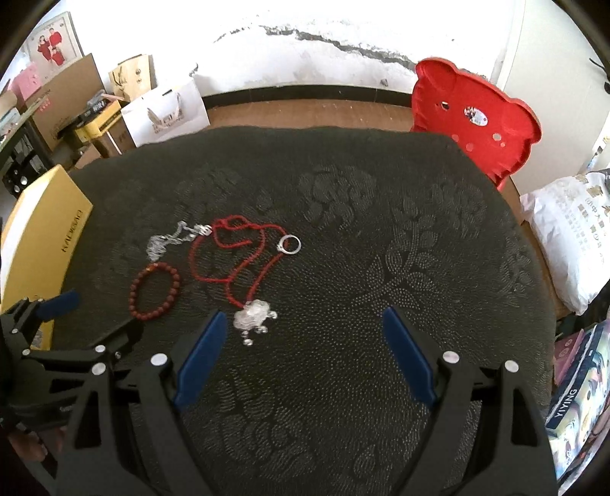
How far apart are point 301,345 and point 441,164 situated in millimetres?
303

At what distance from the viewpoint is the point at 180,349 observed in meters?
0.076

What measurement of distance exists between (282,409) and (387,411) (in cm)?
8.4

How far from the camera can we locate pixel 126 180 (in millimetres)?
295

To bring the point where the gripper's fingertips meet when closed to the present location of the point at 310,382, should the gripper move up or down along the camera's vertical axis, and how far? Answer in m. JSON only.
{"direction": "down", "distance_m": 0.066}

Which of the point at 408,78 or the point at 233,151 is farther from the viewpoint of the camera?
the point at 408,78

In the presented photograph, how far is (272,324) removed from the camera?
0.609ft

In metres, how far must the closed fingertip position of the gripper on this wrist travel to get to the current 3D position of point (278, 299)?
0.072

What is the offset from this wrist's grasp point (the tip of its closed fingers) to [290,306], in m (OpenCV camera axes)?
(-0.015, 0.011, 0.063)

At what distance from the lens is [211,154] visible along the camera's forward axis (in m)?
0.302

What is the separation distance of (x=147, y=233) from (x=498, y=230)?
439mm

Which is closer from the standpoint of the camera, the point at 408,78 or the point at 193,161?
the point at 193,161

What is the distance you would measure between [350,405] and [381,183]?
23.5 cm

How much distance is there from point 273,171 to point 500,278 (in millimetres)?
299

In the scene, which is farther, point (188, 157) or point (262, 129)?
point (262, 129)

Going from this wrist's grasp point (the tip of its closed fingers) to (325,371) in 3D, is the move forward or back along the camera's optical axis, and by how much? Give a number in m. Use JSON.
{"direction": "forward", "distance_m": 0.036}

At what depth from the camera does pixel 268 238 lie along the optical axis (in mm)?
226

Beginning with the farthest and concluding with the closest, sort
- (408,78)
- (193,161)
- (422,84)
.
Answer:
1. (408,78)
2. (422,84)
3. (193,161)

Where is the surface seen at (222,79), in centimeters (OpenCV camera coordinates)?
(-53.2, -108.2, 112.2)

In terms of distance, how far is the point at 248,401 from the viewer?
0.153 meters

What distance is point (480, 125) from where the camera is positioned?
357 millimetres

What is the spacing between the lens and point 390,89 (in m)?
1.150

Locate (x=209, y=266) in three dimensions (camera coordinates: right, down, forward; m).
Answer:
(-0.094, 0.016, 0.213)

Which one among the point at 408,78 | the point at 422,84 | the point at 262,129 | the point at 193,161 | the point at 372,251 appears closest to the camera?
the point at 372,251

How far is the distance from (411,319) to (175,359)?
0.181 metres

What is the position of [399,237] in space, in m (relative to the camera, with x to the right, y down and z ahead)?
(0.094, -0.013, 0.223)

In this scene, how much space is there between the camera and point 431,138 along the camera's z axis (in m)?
0.319
